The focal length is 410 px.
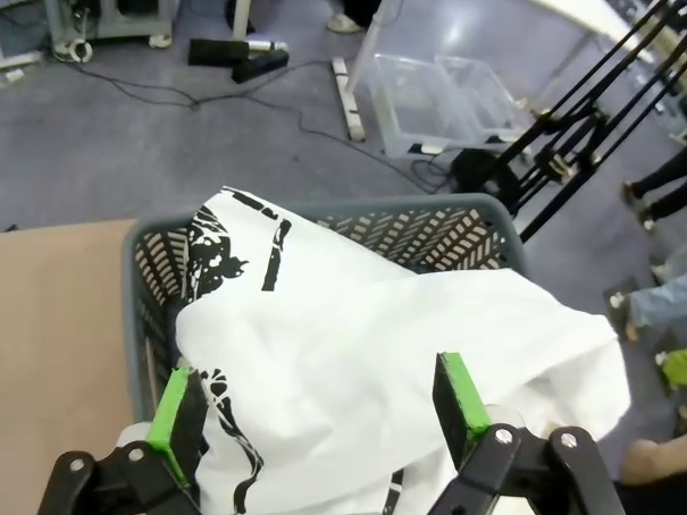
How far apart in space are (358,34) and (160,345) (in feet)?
7.170

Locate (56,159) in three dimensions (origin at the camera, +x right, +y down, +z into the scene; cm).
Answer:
(-109.3, -38.0, 127.3)

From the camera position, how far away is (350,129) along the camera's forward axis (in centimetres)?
167.0

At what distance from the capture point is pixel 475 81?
2003 mm

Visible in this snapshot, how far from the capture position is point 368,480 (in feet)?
0.560

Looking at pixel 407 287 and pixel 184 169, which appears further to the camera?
pixel 184 169

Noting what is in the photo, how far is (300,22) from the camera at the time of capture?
196.9 cm

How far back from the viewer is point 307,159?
1.569m

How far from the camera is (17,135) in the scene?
1.260m

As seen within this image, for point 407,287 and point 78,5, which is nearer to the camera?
point 407,287

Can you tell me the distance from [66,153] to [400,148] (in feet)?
4.372

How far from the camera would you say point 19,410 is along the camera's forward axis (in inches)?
10.53

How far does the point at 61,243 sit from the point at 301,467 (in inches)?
12.93

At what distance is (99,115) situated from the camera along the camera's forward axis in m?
1.402

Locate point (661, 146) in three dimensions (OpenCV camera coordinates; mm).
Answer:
(2785, -978, 2746)

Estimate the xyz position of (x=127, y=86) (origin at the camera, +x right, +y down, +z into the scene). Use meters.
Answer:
(-0.922, -0.738, 1.497)

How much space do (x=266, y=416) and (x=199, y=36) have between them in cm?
203.6

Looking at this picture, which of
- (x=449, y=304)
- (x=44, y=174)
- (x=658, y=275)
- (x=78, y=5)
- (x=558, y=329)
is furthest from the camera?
(x=658, y=275)

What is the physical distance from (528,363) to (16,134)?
6.171 ft

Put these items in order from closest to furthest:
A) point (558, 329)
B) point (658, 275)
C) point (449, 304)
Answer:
point (558, 329) → point (449, 304) → point (658, 275)

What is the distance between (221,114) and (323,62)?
0.615 meters

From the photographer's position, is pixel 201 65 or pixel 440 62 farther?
pixel 440 62

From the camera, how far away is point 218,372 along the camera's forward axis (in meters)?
0.203
